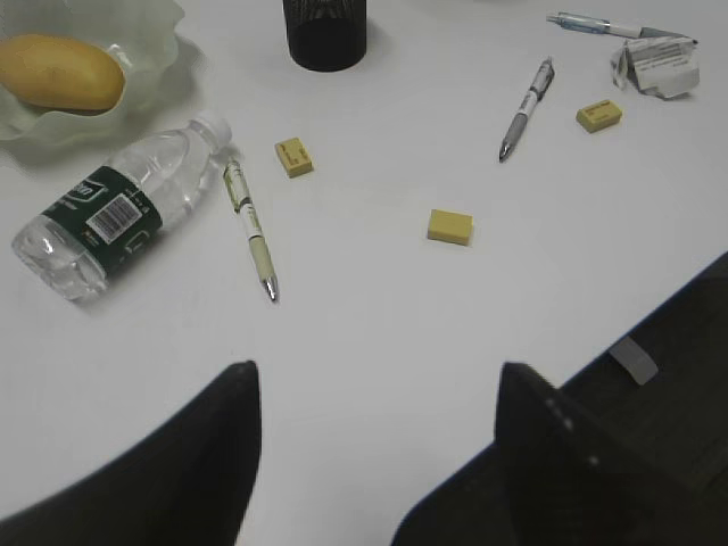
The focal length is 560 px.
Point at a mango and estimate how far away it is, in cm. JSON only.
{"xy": [54, 73], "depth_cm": 46.7}
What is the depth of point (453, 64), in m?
0.542
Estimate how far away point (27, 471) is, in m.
0.327
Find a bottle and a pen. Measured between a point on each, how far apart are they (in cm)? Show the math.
Bottle: at (145, 188), depth ≈ 39.3 cm
Pen: at (236, 182), depth ≈ 44.7 cm
Difference across the image ≈ 5.2 cm
Depth difference = 44.7 - 39.3 = 5.4 cm
Total distance = √(difference across the image² + depth difference²) = √(5.2² + 5.4²) = 7.5 cm
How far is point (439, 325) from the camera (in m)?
0.379
